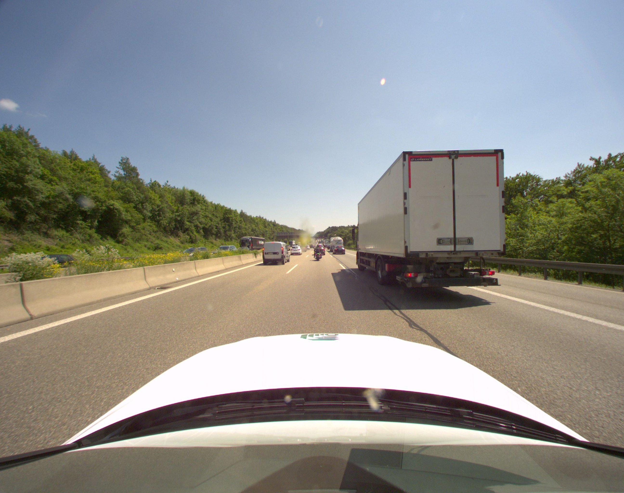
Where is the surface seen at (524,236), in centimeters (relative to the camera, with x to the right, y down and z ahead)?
(1815, -71, 2033)

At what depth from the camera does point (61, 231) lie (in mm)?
32217

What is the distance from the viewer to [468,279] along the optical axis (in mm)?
5987

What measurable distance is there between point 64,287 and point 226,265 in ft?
33.1

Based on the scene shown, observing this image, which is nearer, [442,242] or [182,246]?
[442,242]

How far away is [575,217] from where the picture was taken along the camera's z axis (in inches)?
606

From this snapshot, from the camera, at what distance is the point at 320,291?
769 cm

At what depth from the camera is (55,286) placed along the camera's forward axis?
5.73 meters

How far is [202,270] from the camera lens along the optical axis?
41.7ft

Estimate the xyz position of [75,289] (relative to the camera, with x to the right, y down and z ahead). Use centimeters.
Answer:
(-637, 117, 618)

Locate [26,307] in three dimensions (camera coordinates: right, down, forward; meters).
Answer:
(-6.32, 1.35, 5.09)

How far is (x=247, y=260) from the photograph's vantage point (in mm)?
20812

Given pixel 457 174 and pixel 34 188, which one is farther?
pixel 34 188

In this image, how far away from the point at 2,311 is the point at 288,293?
6.11 meters

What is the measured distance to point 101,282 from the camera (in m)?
6.94

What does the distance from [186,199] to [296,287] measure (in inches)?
2768

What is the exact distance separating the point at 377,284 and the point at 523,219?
2198 centimetres

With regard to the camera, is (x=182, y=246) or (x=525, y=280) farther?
(x=182, y=246)

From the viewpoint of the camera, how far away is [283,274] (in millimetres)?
12547

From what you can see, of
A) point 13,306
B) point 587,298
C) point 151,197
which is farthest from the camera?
point 151,197

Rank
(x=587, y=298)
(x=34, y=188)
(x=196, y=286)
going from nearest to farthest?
(x=587, y=298) < (x=196, y=286) < (x=34, y=188)

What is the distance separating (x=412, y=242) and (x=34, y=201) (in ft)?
146

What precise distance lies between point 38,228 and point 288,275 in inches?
1584
